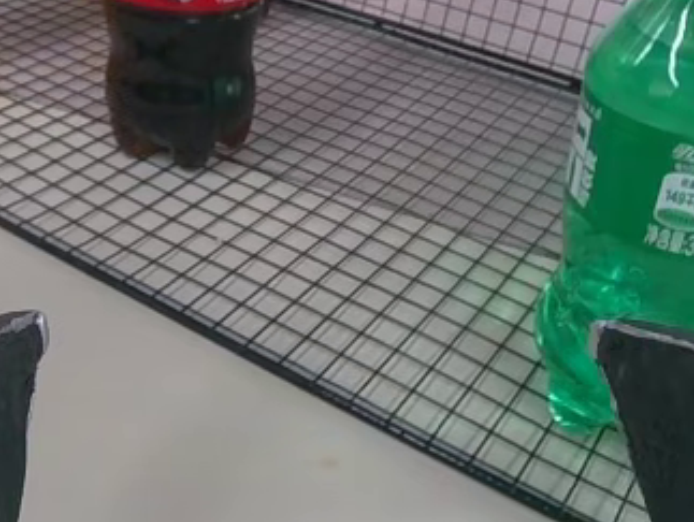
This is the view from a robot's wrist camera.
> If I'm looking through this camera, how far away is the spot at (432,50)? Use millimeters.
~470 millimeters
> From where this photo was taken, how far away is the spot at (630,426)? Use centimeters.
~10.0 centimeters
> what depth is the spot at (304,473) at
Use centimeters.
~22.9 centimeters
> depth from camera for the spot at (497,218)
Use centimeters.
~34.5 centimeters
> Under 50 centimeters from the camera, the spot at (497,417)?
Yep
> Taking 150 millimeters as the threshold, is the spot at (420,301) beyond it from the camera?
Yep
